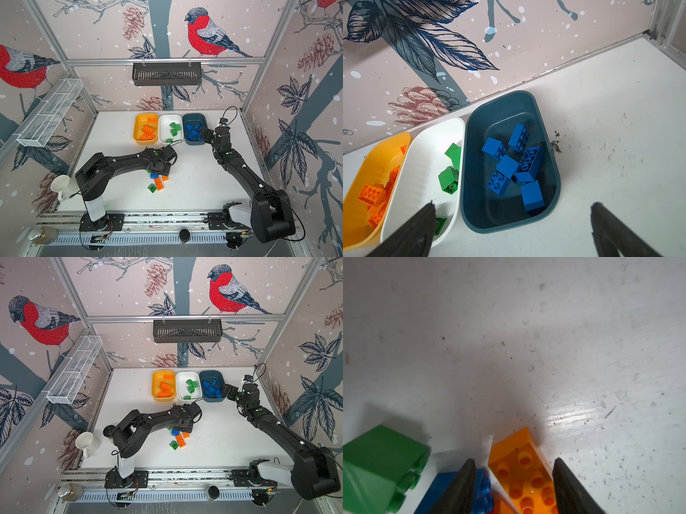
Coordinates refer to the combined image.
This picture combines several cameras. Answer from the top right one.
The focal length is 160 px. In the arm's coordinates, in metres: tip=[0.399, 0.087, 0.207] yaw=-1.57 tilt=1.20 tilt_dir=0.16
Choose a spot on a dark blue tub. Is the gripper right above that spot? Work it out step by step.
Dark blue tub: pixel (508, 110)
Going straight down, the gripper lands at: (561, 239)
Offset right in the image ≈ -0.072 m
Offset up in the image ≈ 0.242 m
Image right, in the arm's axes = (cos(yaw), sin(yaw)) = (cos(-1.57), sin(-1.57)) = (0.001, -1.000)
Image up, in the arm's axes = (-sin(yaw), cos(yaw)) = (1.000, 0.001)
Move = offset right · image right + offset up · image up = -0.072 · (0.001, -1.000) + 0.242 · (1.000, 0.001) = (0.242, 0.072) m
New position = tip + move = (0.399, 0.087) + (0.242, 0.072) = (0.641, 0.159) m
Length of the move = √(0.242² + 0.072²) = 0.252 m
Lined up (within 0.02 m)? 0.252 ≥ 0.02, so no
